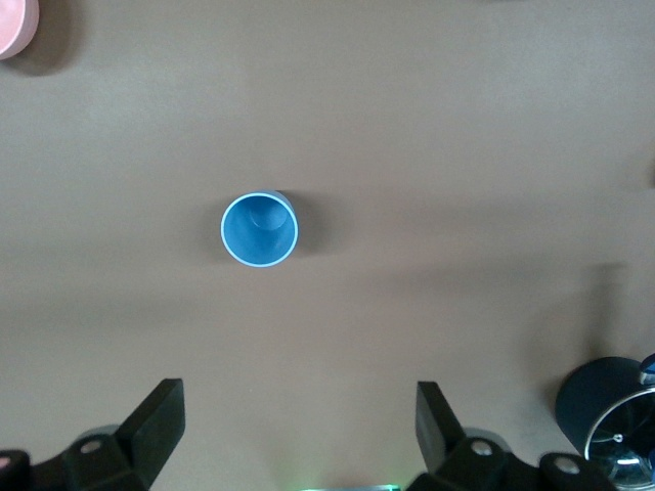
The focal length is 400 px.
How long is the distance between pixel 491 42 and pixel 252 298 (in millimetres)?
435

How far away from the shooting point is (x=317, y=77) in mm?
464

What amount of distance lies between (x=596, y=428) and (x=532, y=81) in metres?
0.45

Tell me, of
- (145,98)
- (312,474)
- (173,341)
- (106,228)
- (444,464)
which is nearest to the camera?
(444,464)

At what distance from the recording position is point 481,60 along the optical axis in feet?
1.52

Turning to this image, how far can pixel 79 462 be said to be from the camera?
0.323ft

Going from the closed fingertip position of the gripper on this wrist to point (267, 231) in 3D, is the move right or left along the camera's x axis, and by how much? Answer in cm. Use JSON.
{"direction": "left", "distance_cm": 6.9}

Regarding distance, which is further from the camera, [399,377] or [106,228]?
[399,377]

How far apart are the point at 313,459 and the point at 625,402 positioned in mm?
460

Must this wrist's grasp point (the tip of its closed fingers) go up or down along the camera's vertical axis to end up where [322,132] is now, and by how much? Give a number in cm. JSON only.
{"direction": "up", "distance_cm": 19.9}

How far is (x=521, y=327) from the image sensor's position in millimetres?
564

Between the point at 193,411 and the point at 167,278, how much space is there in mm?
213

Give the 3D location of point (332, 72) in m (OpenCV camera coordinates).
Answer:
(0.002, -0.206, 0.463)

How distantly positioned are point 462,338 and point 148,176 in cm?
47.4

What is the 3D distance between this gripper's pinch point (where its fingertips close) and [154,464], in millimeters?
60

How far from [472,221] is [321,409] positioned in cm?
35.0

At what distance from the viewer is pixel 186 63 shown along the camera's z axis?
456 millimetres

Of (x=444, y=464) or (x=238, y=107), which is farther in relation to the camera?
(x=238, y=107)

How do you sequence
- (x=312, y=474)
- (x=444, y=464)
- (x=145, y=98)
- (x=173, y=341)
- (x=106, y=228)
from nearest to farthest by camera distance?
(x=444, y=464) < (x=145, y=98) < (x=106, y=228) < (x=173, y=341) < (x=312, y=474)

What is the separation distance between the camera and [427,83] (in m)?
0.47

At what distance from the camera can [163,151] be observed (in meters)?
0.48

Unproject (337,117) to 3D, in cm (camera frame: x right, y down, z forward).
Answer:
(0.9, -15.7, 47.7)

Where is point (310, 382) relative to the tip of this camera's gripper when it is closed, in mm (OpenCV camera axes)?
(-18, 138, 415)

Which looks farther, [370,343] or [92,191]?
[370,343]

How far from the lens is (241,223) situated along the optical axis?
491mm

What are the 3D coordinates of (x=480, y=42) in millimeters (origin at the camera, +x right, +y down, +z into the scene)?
(176, -239, 459)

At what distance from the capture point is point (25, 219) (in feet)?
1.64
